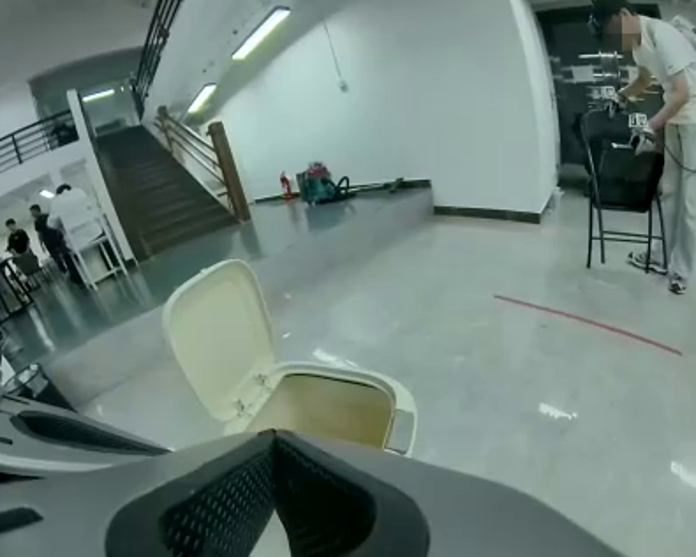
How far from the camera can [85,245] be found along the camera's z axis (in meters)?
1.613

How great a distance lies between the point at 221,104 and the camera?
14.795ft

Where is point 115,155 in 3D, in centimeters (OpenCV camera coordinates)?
(-411.5, -245.9, 354.0)

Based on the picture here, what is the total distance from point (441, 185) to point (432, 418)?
2476 millimetres

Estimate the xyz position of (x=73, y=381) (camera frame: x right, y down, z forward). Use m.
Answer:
(-1.289, 0.483, 0.778)

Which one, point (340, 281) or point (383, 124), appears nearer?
point (340, 281)

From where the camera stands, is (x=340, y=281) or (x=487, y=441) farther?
(x=340, y=281)

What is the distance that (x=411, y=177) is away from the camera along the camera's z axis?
2.885m

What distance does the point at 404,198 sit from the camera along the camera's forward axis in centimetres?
252.1

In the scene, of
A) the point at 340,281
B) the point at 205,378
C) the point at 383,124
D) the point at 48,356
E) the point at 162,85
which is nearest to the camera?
the point at 205,378

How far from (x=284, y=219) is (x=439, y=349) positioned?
2.026m

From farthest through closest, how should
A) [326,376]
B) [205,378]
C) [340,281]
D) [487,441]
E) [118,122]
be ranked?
1. [118,122]
2. [340,281]
3. [487,441]
4. [326,376]
5. [205,378]

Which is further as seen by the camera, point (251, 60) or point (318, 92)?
point (251, 60)

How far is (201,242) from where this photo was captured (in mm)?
2427

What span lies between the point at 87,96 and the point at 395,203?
8.138 metres

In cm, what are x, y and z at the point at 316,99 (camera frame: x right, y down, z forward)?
(-30.8, -234.3, 318.6)

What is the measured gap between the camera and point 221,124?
272.2 centimetres

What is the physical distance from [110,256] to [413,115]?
344.3 centimetres

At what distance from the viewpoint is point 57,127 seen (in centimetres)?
359.4

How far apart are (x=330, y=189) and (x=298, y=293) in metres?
1.815

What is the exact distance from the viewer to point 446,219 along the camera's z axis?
105.48 inches

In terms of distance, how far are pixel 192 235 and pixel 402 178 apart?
2471mm

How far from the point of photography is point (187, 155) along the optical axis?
13.062ft
